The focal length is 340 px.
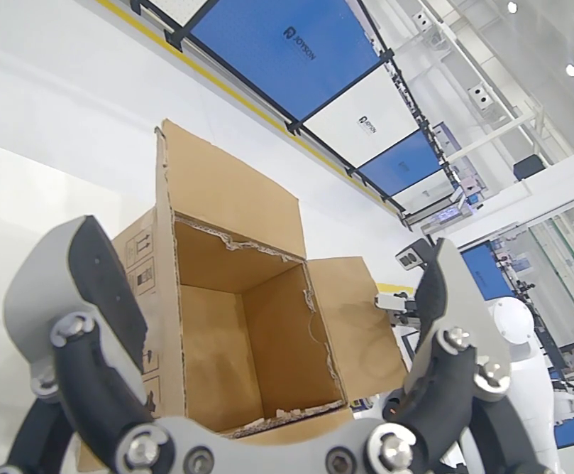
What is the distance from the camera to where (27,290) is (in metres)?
0.08

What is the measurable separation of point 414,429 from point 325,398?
0.47 m

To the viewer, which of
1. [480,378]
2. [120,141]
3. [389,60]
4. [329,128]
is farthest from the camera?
[329,128]

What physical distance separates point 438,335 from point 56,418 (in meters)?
0.10

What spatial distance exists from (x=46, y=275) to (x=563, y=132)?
7.01 meters

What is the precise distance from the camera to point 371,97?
3.25 metres

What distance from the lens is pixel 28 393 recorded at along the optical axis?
322 millimetres

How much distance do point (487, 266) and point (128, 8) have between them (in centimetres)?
601.6

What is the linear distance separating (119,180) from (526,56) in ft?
22.43

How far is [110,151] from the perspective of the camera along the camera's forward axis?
1388 mm

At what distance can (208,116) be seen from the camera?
220.8cm

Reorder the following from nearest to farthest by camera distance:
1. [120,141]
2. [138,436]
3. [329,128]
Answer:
[138,436] < [120,141] < [329,128]

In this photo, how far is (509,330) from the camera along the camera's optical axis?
53.6 cm

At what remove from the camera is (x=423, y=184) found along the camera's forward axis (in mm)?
5113

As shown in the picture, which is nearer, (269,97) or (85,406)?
(85,406)

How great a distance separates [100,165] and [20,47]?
564mm

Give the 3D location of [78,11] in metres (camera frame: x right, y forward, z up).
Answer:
(-1.065, 1.581, 1.148)

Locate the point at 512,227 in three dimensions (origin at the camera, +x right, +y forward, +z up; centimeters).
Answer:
(356.4, 544.7, 14.4)

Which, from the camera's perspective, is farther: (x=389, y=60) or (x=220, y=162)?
(x=389, y=60)

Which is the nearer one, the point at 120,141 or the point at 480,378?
the point at 480,378

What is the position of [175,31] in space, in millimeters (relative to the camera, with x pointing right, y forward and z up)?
(-764, 2209, 1411)

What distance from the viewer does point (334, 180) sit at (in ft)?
12.78

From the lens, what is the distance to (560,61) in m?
5.10
